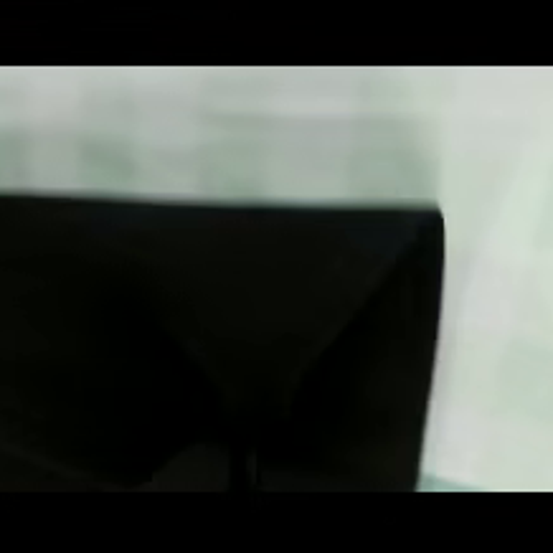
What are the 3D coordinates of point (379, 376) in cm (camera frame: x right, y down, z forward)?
(4.9, 4.8, 28.0)

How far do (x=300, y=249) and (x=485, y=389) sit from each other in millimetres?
107

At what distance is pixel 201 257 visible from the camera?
0.969ft

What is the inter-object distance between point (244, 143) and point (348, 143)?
53 mm

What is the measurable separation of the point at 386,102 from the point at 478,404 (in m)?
0.143

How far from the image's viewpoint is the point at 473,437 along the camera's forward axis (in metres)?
0.280

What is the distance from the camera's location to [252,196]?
0.975 feet

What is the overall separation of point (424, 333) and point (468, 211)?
0.058 meters

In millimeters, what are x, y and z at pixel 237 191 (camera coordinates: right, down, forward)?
(-20, -43, 300)

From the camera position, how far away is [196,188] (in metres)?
0.309

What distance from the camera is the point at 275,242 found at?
289 mm

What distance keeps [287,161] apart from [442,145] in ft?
0.234

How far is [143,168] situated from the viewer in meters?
0.320

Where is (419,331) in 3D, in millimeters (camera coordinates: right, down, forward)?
(66, 26, 275)

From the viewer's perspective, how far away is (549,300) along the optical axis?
0.252 metres

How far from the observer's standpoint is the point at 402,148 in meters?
0.263

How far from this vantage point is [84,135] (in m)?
0.331

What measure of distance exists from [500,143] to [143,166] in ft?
0.588
